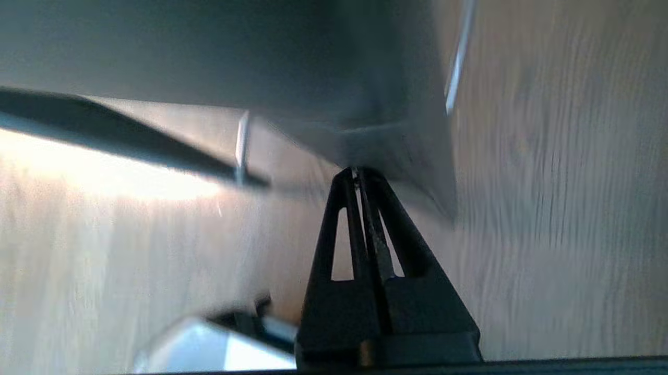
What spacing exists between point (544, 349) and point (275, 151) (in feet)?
1.688

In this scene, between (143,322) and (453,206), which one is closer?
(453,206)

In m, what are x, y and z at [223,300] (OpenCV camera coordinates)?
(-0.229, 0.226, 0.685)

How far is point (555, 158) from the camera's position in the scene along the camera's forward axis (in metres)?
0.437

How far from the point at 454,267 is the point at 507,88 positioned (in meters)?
0.266

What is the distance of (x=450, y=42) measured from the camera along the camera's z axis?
50.7 cm

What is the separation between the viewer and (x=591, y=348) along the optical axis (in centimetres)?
40.7

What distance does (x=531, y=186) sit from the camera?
1.463ft

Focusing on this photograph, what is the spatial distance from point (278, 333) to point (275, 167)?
0.298 metres

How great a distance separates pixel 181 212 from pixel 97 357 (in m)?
0.444

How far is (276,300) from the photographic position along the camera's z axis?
0.629m

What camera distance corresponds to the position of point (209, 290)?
0.697m

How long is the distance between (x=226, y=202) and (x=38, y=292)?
682mm

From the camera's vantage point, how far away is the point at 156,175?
764mm

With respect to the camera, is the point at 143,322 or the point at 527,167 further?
the point at 143,322

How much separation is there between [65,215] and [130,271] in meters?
0.283

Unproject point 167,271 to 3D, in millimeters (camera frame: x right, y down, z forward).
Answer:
(-373, 181, 741)

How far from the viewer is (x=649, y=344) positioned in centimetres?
38.4

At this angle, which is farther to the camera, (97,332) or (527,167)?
(97,332)

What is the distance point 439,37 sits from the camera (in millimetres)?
515

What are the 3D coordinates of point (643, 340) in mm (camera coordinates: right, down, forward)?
(357, 175, 386)
